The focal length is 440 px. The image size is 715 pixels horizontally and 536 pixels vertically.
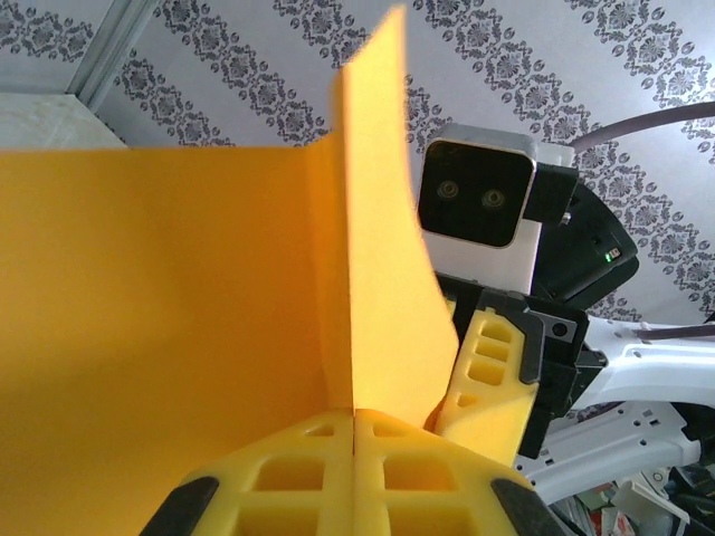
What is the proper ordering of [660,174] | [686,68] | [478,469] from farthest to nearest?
[660,174]
[686,68]
[478,469]

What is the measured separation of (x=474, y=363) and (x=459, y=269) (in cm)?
6.4

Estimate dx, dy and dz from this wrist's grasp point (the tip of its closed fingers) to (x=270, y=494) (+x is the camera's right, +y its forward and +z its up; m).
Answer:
(-0.012, -0.033, 0.003)

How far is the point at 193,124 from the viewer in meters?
0.725

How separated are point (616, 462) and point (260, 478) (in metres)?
0.451

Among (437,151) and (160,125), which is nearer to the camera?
(437,151)

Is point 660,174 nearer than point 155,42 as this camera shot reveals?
Yes

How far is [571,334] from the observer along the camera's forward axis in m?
0.188

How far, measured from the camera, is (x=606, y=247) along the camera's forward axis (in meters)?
0.236

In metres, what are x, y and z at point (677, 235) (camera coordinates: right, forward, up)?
(0.493, 0.655, 0.055)

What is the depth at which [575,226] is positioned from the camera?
237mm

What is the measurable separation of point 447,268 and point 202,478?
0.507 feet

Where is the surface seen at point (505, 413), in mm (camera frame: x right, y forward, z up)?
(46, 131, -42)

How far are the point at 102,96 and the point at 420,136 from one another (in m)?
0.540

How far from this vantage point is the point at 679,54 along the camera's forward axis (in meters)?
0.578

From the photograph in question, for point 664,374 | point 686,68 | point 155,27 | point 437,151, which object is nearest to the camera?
point 437,151

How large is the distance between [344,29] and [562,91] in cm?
32.4

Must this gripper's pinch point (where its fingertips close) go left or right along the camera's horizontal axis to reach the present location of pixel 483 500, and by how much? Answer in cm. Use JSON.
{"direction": "right", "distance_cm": 1.7}

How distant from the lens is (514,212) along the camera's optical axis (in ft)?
0.575

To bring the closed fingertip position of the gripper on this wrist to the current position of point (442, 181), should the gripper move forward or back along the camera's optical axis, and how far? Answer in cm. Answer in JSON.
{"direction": "forward", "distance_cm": 8.6}

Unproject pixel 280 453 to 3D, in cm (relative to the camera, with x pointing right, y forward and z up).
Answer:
(-1.1, 7.3, -3.0)

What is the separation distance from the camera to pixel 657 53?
582 mm

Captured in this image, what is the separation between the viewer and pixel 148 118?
73.7 cm

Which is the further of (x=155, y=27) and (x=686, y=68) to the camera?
(x=155, y=27)

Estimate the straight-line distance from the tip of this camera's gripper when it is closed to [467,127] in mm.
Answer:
137

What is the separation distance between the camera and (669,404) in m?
0.409

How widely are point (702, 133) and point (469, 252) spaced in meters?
0.630
